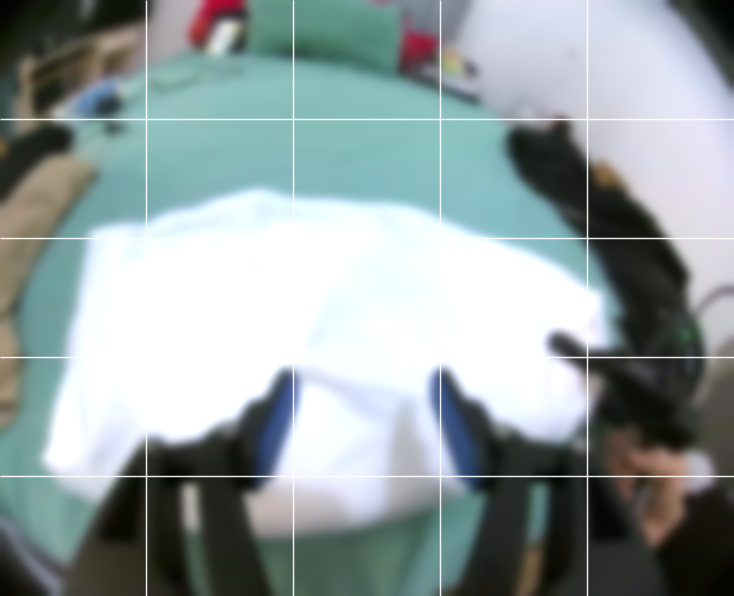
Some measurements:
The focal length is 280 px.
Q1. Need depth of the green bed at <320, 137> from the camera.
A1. ~35.2 cm.

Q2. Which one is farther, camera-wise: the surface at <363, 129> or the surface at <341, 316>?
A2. The surface at <363, 129>.

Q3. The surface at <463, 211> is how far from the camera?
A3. ~33.3 cm.

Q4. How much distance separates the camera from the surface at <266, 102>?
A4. ~40.1 cm.

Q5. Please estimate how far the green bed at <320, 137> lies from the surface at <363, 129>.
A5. ~9.5 cm.

